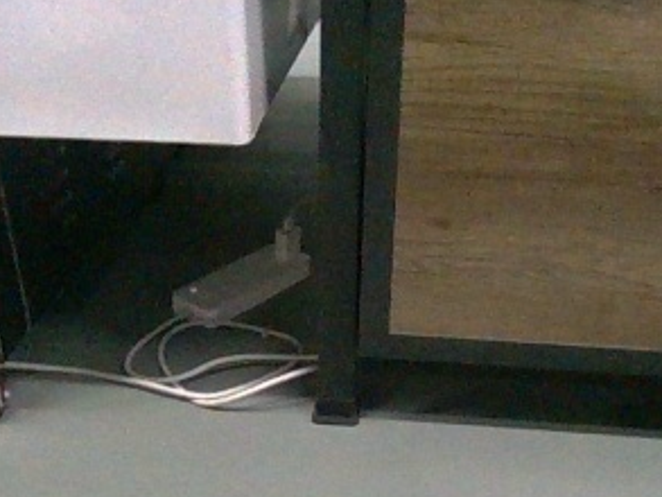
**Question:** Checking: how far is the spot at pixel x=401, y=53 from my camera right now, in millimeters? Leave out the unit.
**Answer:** 824

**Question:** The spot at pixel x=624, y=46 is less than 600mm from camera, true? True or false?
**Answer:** False.

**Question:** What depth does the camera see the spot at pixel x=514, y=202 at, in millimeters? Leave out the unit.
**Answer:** 874

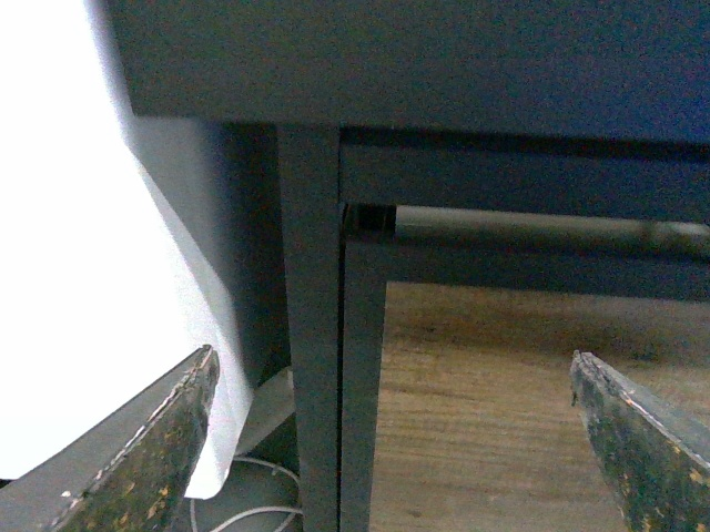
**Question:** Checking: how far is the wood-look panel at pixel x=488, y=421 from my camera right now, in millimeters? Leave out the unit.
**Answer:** 329

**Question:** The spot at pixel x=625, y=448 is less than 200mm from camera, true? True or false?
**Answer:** True.

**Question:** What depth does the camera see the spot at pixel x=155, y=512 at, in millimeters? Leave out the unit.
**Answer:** 77

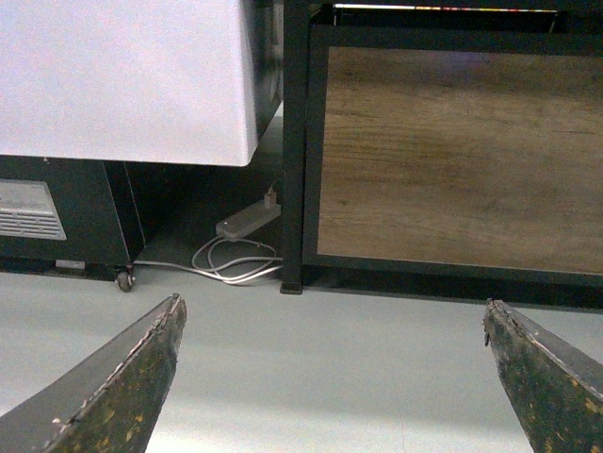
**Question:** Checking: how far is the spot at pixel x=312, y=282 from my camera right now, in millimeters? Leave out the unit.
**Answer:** 933

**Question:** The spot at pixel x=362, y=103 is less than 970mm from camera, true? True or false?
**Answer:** True.

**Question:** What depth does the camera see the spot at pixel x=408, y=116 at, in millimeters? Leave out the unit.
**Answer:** 661

